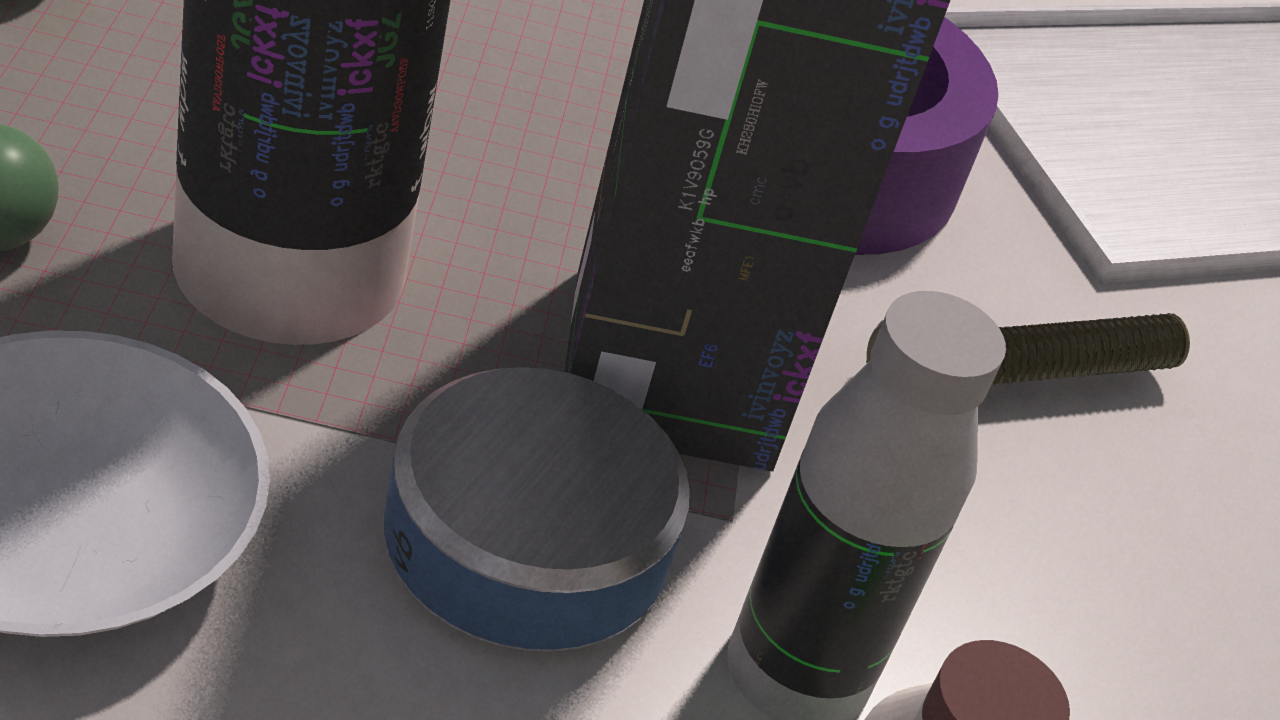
**How wide must the gripper open to fit around the can?**
~82 mm

**Estimate the camera's range to the bottle near (867,513).**
~460 mm

**please estimate depth for the can**
~510 mm

